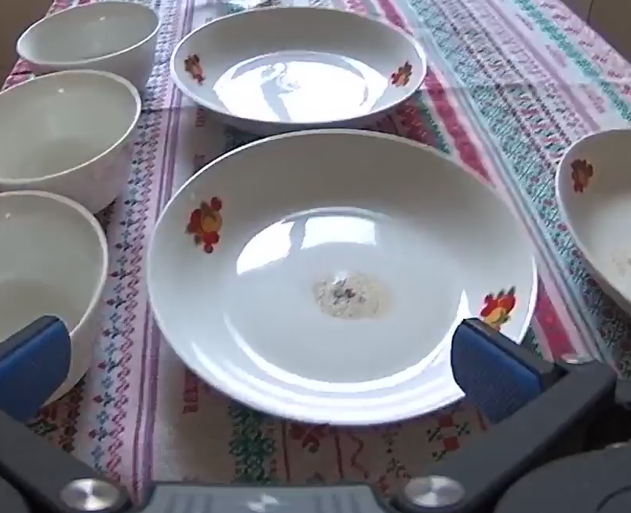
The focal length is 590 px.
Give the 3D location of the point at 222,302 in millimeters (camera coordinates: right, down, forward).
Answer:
(-44, 22, 276)

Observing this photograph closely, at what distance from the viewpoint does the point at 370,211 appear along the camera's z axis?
1.068ft

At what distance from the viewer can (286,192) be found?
32.5 cm

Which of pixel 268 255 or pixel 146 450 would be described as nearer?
pixel 146 450

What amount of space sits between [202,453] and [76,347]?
0.068m

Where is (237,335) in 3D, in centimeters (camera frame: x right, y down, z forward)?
(-3.5, 3.6, 26.3)

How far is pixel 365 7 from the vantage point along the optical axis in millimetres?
537

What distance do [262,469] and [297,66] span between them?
32.3 cm

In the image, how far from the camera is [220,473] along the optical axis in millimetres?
224

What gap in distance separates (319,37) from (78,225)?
0.949ft

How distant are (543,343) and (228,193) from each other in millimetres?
182

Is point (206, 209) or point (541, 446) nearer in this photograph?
point (541, 446)

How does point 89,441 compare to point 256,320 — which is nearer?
point 89,441

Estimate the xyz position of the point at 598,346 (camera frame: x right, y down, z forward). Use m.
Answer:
(0.144, 0.048, 0.271)

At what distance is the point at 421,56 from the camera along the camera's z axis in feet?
1.301

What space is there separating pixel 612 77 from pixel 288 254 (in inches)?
14.27

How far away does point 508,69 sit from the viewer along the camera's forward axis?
1.518 ft

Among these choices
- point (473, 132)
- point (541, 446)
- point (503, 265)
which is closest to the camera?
point (541, 446)

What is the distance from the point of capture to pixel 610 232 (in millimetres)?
320

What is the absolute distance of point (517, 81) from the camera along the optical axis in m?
0.447

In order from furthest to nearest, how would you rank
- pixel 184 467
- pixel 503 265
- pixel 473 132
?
pixel 473 132 > pixel 503 265 > pixel 184 467

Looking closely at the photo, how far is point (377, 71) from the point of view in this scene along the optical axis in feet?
1.413

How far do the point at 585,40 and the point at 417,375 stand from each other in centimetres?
42.8
